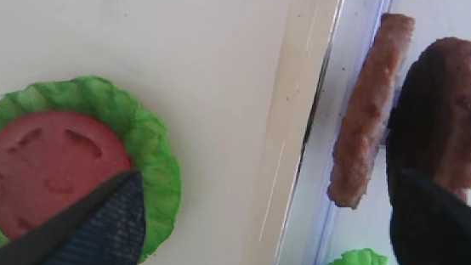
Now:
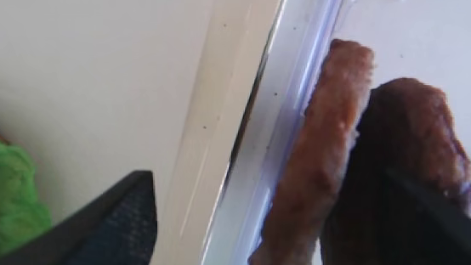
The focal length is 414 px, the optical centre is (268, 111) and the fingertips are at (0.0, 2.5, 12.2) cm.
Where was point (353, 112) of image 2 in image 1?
[395, 61]
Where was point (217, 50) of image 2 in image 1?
[294, 34]
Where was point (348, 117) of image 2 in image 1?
[391, 65]
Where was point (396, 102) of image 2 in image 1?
[437, 54]
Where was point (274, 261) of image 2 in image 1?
[343, 174]
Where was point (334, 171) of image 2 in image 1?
[382, 103]
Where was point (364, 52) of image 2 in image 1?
[406, 20]
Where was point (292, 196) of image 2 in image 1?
[353, 124]
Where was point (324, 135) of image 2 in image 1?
[374, 79]
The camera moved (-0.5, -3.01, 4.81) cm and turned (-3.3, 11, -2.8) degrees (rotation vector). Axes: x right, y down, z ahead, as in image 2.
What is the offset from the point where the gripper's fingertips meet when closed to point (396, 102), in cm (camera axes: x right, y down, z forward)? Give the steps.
Same point in image 1: (437, 54)
Lens distortion: small
Corrected for the turn = (437, 54) rotated by (3.3, -11, 2.8) degrees = (354, 39)
Parallax in y = 39 − 102 = -63 px
Pixels from centre = 39 − 111 = -72 px
Depth = (focal length × move down − pixels from centre × move ahead) ÷ parallax = (414 × (-3.01) − (-72) × 4.81) ÷ (-63) = (-1246.14 − (-346.32)) ÷ (-63) = -899.82 ÷ (-63) = 14.3 cm
Right of the camera = (x − centre x) × depth ÷ focal length = (396 − 268) × 14.3 ÷ 414 = 4.4 cm
Down from the camera = (y − centre y) × depth ÷ focal length = (102 − 111) × 14.3 ÷ 414 = -0.3 cm
Offset = (right, down, depth) − fingertips = (4.4, -0.3, 14.3) − (0.0, 2.5, 12.2) = (4.4, -2.8, 2.1) cm
Would closing now pinch that exact spot? no
